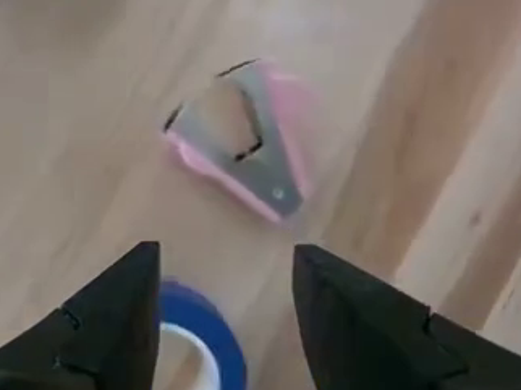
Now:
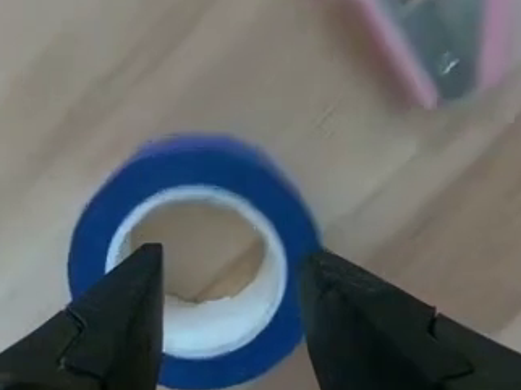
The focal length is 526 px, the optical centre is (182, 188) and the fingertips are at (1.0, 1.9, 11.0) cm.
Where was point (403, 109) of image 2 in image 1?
[261, 228]
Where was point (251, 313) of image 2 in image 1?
out of view
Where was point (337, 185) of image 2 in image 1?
[234, 291]
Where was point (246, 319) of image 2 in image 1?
out of view
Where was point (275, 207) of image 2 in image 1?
[195, 325]
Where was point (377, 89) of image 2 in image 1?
[240, 220]
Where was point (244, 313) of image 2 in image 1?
out of view
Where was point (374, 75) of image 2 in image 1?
[235, 211]
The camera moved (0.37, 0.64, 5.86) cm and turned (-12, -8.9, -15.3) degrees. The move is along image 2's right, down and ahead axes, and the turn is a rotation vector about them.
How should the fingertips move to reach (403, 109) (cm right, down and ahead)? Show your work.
Match in image 1: (261, 228)
Lens distortion: small
Corrected for the turn = (261, 228) rotated by (12, 8.9, 15.3) degrees = (348, 149)
Parallax in x = 348 - 403 = -55 px
Pixels from centre = 348 - 182 = 166 px
Depth = (focal length * move right - pixels from centre * move ahead) / parallax = (526 * 0.37 - 166 * 5.86) / (-55) = (194.62 - 972.76) / (-55) = -778.14 / (-55) = 14.1 cm
Right of the camera = (x - centre x) * depth / focal length = (403 - 182) * 14.1 / 526 = 5.9 cm
Down from the camera = (y - centre y) * depth / focal length = (109 - 188) * 14.1 / 526 = -2.1 cm
From the fingertips = (right, down, depth) - fingertips = (5.9, -2.1, 14.1) - (1.0, 1.9, 11.0) = (4.9, -4.0, 3.1) cm
Between the fingers? no
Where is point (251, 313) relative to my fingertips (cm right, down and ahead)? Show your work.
Match in image 1: out of view, so can't triangulate
Depth by eye ≈ 13.6 cm
Right of the camera = (x - centre x) * depth / focal length = (251 - 182) * 13.6 / 526 = 1.8 cm
Down from the camera = (y - centre y) * depth / focal length = (313 - 188) * 13.6 / 526 = 3.2 cm
From the fingertips = (right, down, depth) - fingertips = (1.8, 3.2, 13.6) - (1.0, 1.9, 11.0) = (0.8, 1.3, 2.6) cm
Between the fingers? no
